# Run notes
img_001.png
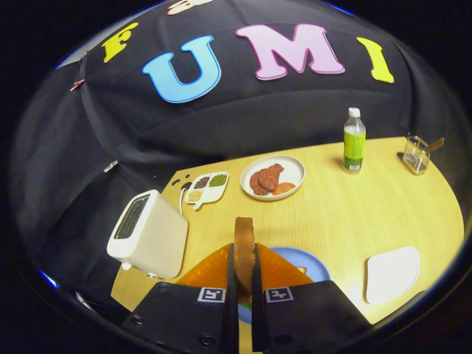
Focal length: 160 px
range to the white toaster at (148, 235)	28.6 cm
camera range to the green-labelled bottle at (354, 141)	32.8 cm
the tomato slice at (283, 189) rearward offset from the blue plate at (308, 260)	19.8 cm
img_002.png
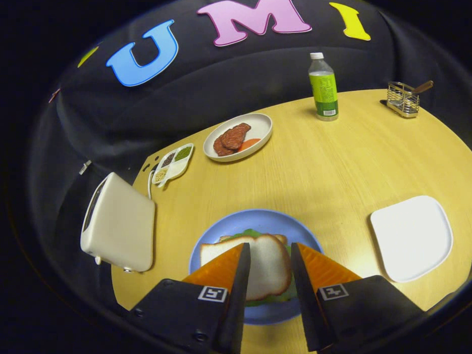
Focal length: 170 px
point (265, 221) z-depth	24.6 cm
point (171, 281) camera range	7.6 cm
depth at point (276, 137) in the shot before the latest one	63.6 cm
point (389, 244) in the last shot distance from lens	13.3 cm
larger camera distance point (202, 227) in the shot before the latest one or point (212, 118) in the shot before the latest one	point (212, 118) in the shot before the latest one
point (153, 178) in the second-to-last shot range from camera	93.9 cm
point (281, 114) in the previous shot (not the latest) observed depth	56.2 cm
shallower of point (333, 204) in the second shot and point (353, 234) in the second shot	point (353, 234) in the second shot
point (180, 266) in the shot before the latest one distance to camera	33.3 cm
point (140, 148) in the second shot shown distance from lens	76.2 cm
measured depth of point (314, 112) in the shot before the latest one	52.6 cm
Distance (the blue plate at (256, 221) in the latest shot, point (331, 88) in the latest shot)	36.7 cm
